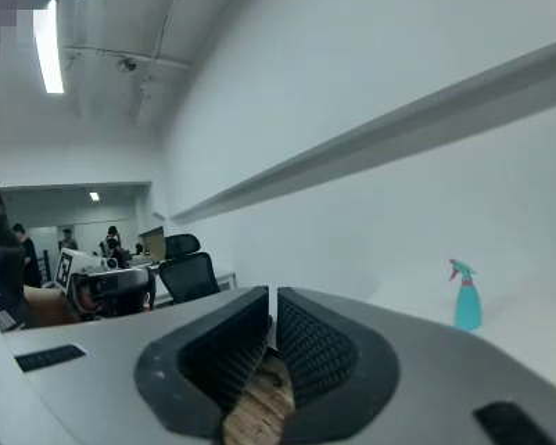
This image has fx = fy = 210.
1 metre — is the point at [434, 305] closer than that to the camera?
yes
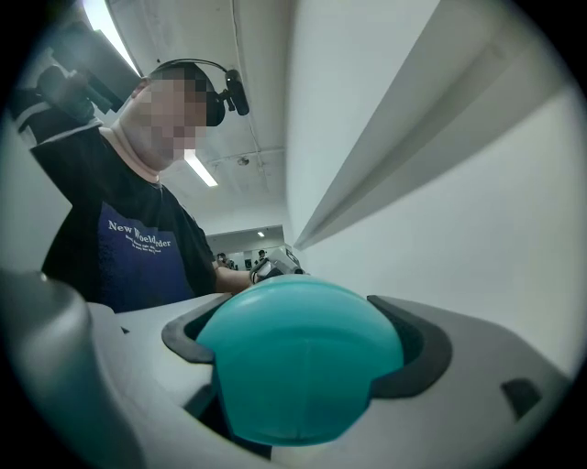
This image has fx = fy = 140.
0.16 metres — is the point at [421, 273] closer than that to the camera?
no
